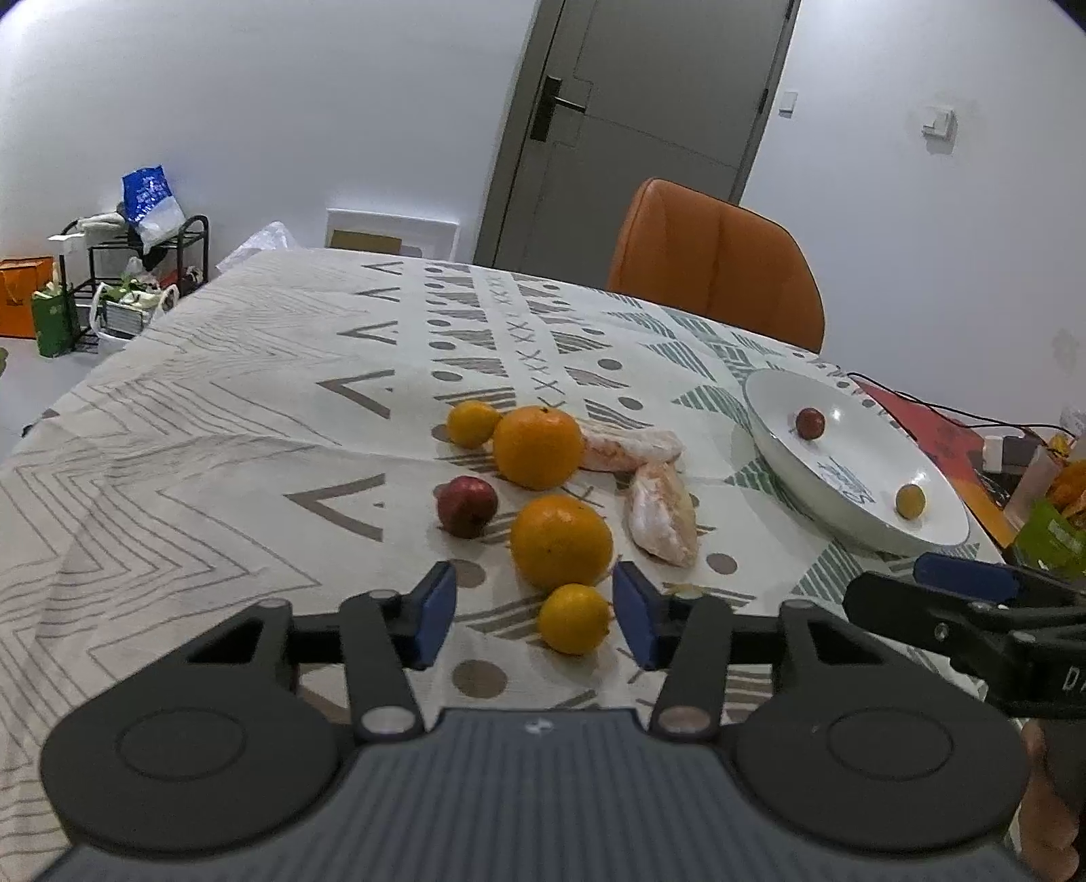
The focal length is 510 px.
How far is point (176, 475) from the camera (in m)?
0.181
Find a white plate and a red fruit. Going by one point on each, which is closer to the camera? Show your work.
White plate: pixel (846, 475), depth ≈ 33.6 cm
Red fruit: pixel (465, 501), depth ≈ 19.7 cm
Comparison: 19.7 < 33.6
Answer: red fruit
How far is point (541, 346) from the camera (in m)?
0.369
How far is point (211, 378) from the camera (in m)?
0.240
